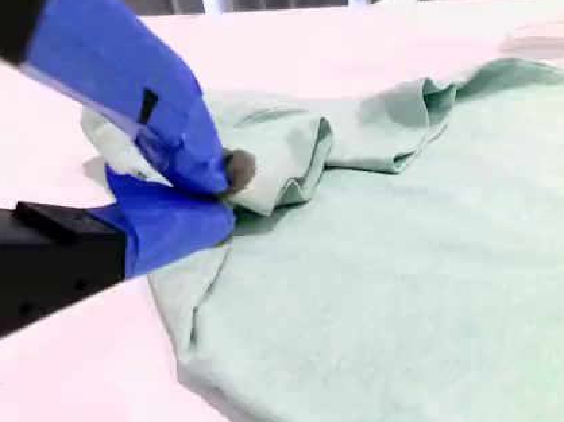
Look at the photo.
Prompt: Please report the distance between the lens and the surface at 57,356. Measure in inches.
Response: about 7.6 in

Prompt: How much farther into the scene does the surface at 319,153 lie than the surface at 53,375? Measure in inches.
Response: about 2.3 in

Prompt: What's the camera depth reading for the surface at 57,407? Measure in inches.
Response: about 6.8 in

Prompt: distance camera the surface at 421,86
Measure in inches.
Response: about 10.3 in

Prompt: How much distance lies between the surface at 57,356 and the surface at 319,153, point to point? Measure in inches.
Response: about 5.1 in

